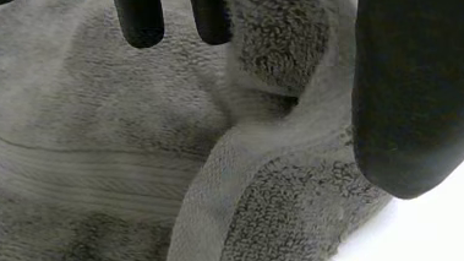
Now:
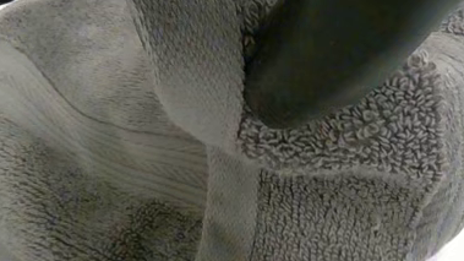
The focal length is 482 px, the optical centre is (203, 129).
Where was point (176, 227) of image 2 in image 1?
[120, 232]
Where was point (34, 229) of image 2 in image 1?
out of view
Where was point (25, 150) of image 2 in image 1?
out of view
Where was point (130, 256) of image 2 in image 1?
out of view
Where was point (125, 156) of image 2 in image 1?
[59, 175]
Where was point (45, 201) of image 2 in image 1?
out of view
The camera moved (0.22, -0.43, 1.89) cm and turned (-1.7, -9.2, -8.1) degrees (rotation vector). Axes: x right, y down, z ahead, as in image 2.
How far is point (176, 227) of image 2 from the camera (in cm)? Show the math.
In image 1: (120, 232)
Lens distortion: small
With the camera's turn undone = (120, 232) rotated by (1.7, 9.2, 8.1) degrees = (186, 209)
Parallax in y = 209 - 227 = -18 px
Pixels from centre = 209 - 129 = 80 px
Depth = (focal length * move down - pixels from centre * move ahead) / parallax = (482 * (-0.43) - 80 * 1.89) / (-18) = (-207.26 - 151.2) / (-18) = -358.46 / (-18) = 19.9 cm
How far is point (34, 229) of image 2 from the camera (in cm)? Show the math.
In image 1: out of view, so can't triangulate
Depth ~ 19.7 cm
